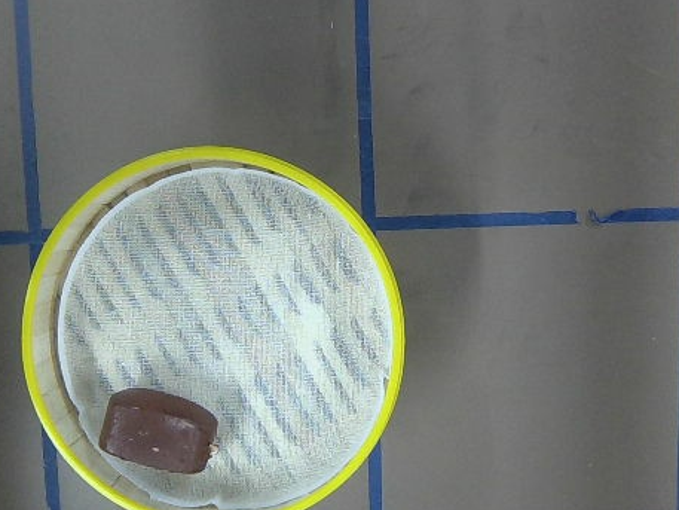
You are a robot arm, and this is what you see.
is the spot at pixel (381, 314) more distant from the lens than the spot at pixel (162, 104)

no

Camera distance of the spot at pixel (299, 483)?

42.2 centimeters

Please give distance of the spot at pixel (330, 23) from the spot at pixel (299, 483).

31.8 centimeters

camera to the spot at pixel (540, 113) distance pls

50.0 centimeters

i need the depth for the spot at pixel (330, 23)

50.0 centimeters

How far away from the viewer does the spot at pixel (499, 14) sit?

49.6 centimeters

how far is the spot at pixel (381, 314) from the spot at pixel (540, 113) in real life

20.2 centimeters

How far does the camera sit from the spot at pixel (508, 320)?

51.0 centimeters

